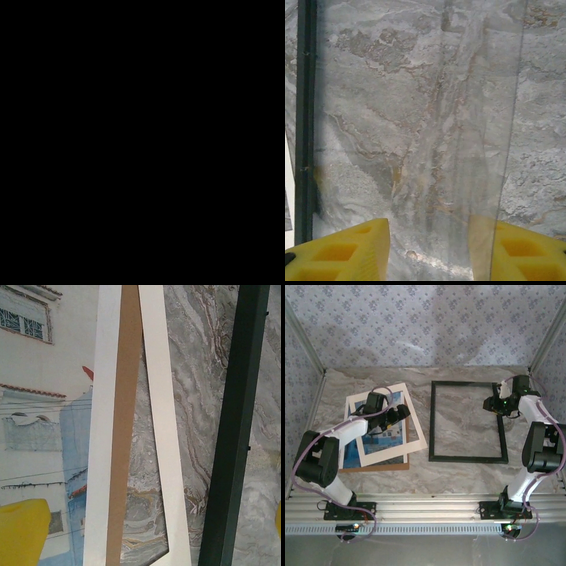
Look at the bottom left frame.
Query: Quick check: how far is the point at x=186, y=510 from the strip at x=126, y=432, in cm? Roughly is fine. Return JSON.
Result: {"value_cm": 10}
Query: Quick check: how far is the point at x=197, y=303 from the point at x=21, y=375, in cm? Roughly is fine. Return JSON.
Result: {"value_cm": 16}
Query: Quick check: how far is the point at x=167, y=407 from the point at x=69, y=543, in cm? Roughly is fine. Return JSON.
Result: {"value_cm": 12}
